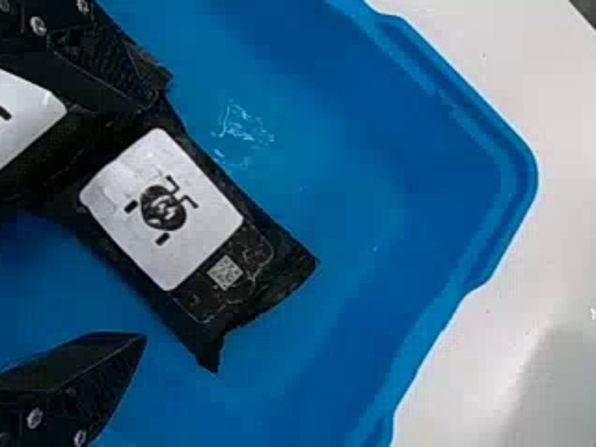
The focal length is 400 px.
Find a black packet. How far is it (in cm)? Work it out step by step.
Location: (257, 265)
Opposite edges: (77, 132), (262, 314)
Size in pixels = sqrt((262 - 77)**2 + (314 - 132)**2) = 260 px
Actual size ~ 13.8 cm
Distance from the camera = focal length * actual size / size in pixels = 400 * 13.8 / 260 = 21.2 cm
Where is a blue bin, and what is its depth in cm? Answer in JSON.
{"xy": [343, 123], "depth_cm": 26.0}
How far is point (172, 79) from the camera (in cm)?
24.0
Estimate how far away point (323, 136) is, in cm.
26.4
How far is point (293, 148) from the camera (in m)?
0.258
